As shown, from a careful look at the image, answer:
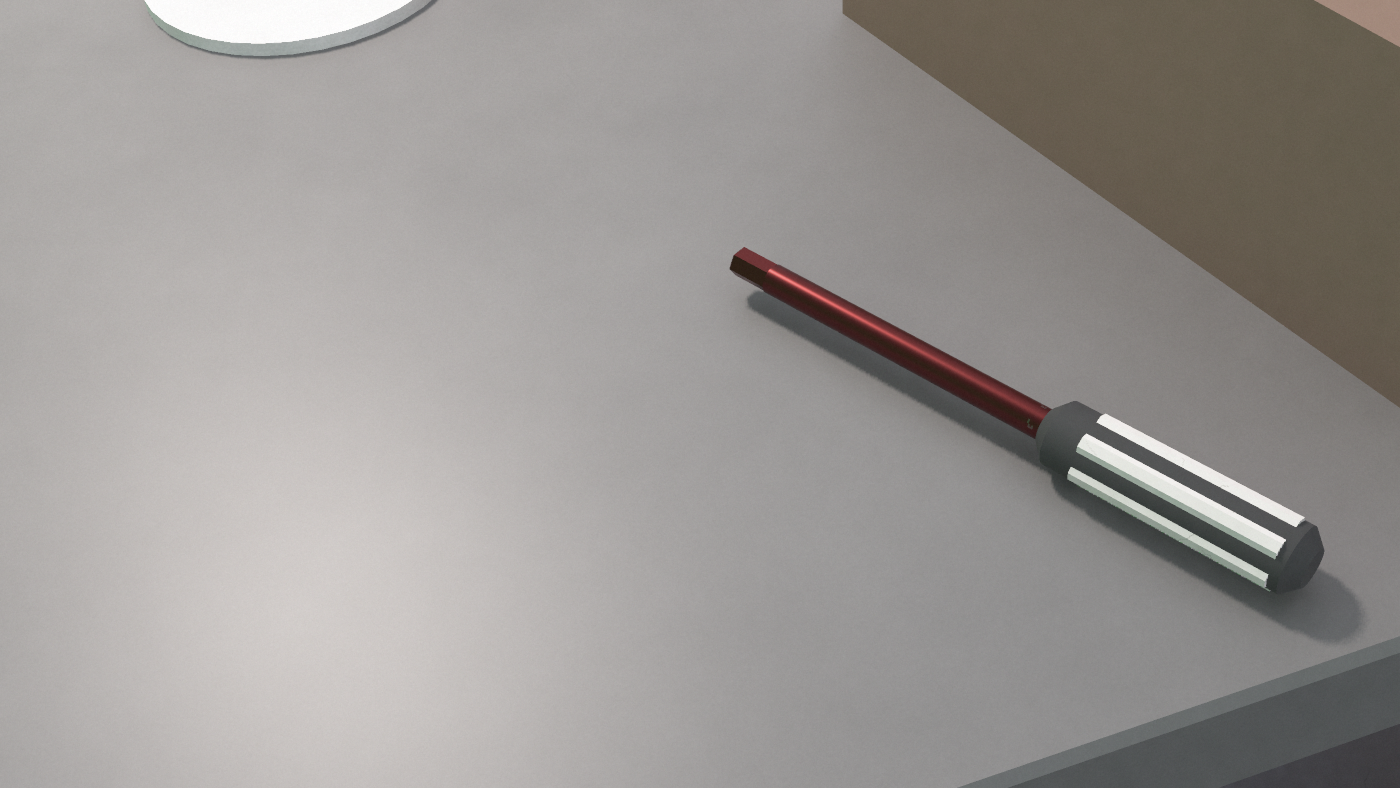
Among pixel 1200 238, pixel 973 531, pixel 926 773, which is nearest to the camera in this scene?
pixel 926 773

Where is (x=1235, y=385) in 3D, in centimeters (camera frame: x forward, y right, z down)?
(35.2, 11.0, -0.2)

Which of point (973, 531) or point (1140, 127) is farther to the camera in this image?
point (1140, 127)

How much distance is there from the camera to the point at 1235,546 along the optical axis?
1.016 ft

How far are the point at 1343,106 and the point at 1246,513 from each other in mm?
80

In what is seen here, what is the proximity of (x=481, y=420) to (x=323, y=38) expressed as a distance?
0.154 meters

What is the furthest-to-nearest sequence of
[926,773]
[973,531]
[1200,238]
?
[1200,238], [973,531], [926,773]

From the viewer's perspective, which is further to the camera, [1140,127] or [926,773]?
[1140,127]

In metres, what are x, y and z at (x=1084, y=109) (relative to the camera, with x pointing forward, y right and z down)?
(0.389, 0.087, -0.065)

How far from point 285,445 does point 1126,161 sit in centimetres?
19.5

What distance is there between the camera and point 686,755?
0.979 ft

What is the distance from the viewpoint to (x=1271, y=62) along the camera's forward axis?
0.333 m

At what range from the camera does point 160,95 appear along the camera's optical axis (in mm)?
453

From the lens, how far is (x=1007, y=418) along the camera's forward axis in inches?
13.35

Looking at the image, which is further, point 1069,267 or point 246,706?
point 1069,267

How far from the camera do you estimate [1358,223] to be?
13.08 inches

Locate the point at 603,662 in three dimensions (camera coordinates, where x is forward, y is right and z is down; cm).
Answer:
(31.4, -1.8, 4.9)

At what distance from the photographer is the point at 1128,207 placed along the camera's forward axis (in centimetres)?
39.1

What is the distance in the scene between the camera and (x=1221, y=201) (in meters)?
0.363

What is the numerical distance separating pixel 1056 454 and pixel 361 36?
0.237m

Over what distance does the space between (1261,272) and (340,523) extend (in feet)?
0.651

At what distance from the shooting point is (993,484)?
33.8 centimetres
